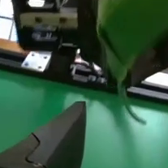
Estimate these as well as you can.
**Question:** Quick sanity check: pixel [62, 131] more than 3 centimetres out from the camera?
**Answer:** yes

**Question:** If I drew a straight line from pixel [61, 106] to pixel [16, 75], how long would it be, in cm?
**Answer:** 13.3 centimetres

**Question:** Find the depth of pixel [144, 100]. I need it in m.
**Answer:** 0.596 metres

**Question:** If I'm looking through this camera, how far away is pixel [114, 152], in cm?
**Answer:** 43.7 centimetres

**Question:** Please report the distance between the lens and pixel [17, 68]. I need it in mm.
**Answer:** 582 millimetres

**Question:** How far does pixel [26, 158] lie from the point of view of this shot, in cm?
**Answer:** 6.3 centimetres

